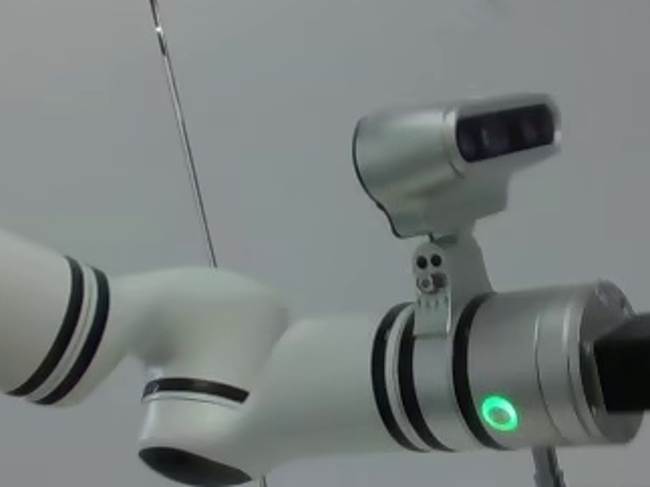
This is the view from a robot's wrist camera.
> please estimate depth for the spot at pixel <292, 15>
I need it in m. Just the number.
0.865
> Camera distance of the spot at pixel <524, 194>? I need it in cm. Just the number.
88.1
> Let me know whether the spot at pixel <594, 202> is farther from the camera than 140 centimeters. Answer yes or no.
No.
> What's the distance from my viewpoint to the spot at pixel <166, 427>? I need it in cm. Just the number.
53.3
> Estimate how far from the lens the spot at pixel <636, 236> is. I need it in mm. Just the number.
891
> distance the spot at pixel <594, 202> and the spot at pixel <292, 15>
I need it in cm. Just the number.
25.7
